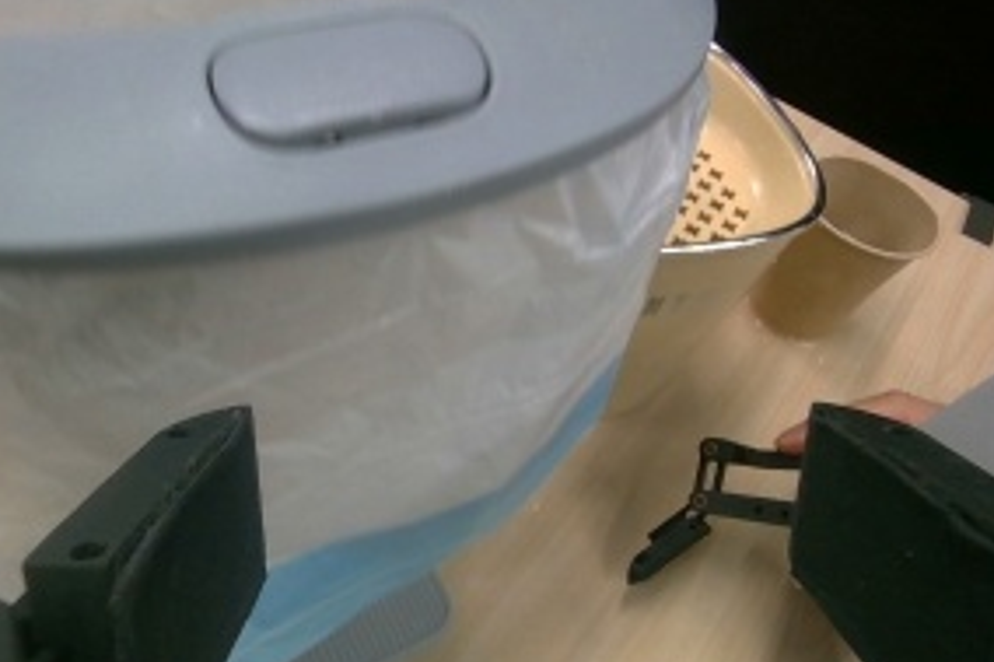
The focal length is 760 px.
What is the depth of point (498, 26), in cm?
12.5
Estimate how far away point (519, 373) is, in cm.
14.7
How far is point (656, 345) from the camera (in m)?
0.339
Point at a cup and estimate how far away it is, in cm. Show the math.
Pixel: (813, 302)
Opposite edges: (803, 338), (891, 175)
Size in the image = sqrt((891 - 803)**2 + (338 - 175)**2) = 185 px
Actual size ~ 9.5 cm
Distance from the camera = focal length * actual size / size in the image = 760 * 9.5 / 185 = 39.0 cm
